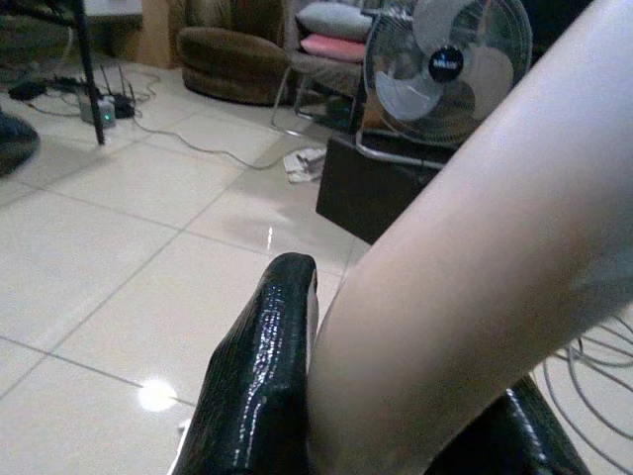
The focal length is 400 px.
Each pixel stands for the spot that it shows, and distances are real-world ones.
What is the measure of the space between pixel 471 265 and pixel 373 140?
46.87 inches

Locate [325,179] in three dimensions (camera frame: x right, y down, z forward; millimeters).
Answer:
(30, -179, 1304)

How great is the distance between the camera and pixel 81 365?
31.47 inches

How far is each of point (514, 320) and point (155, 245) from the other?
1.15 m

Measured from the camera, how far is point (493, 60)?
3.303 feet

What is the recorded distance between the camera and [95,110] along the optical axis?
4.945 ft

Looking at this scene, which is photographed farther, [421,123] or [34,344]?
[421,123]

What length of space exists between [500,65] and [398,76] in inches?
10.11

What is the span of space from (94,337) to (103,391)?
135 millimetres

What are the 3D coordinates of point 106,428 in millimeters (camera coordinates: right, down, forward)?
(-374, 345, 710)

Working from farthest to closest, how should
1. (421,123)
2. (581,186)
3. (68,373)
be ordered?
(421,123), (68,373), (581,186)

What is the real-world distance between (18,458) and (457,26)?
1.26 meters

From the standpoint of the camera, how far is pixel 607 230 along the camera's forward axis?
0.189ft

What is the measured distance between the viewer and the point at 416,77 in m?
1.05

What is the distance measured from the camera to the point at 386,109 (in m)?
1.12

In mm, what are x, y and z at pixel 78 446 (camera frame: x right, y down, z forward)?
(-405, 360, 680)

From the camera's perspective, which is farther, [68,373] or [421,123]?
[421,123]

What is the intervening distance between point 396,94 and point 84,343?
96.5 cm

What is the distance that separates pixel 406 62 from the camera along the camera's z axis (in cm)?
105.7

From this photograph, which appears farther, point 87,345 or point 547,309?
point 87,345

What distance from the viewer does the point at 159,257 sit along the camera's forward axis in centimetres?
107.4

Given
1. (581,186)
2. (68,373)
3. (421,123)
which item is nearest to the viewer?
(581,186)

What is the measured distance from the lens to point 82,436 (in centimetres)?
69.4
